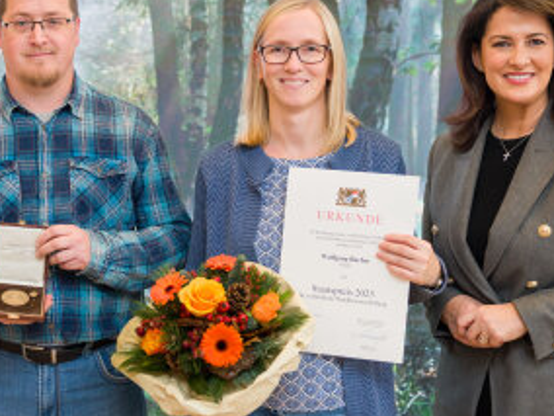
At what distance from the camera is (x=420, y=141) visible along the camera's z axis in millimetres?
4146

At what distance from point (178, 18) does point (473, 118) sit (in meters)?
2.19

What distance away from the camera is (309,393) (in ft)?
6.23

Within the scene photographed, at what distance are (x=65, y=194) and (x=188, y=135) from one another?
205 centimetres

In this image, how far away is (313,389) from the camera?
6.24 feet

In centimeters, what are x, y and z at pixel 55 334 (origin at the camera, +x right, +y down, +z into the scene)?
(-46, 26, 205)

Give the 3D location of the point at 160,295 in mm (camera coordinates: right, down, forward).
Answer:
(-198, 150, 1714)

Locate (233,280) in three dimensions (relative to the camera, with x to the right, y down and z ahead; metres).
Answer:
(-0.07, 0.12, 1.72)

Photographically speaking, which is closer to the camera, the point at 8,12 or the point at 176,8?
the point at 8,12

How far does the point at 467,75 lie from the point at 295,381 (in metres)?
0.72

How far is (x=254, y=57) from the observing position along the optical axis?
79.3 inches

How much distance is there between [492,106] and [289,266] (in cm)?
57

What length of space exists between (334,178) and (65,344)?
66 centimetres

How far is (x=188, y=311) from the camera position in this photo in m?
1.69

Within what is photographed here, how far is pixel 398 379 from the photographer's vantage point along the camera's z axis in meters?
4.07

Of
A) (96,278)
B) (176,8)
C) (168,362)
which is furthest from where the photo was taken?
(176,8)

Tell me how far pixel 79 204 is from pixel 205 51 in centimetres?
209

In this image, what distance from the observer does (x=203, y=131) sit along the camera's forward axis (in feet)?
13.6

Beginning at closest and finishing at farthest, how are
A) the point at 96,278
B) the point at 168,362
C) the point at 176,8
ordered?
the point at 168,362, the point at 96,278, the point at 176,8

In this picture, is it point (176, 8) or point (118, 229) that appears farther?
point (176, 8)

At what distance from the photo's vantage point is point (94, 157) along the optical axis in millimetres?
2140

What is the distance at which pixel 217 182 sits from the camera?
2.02 metres
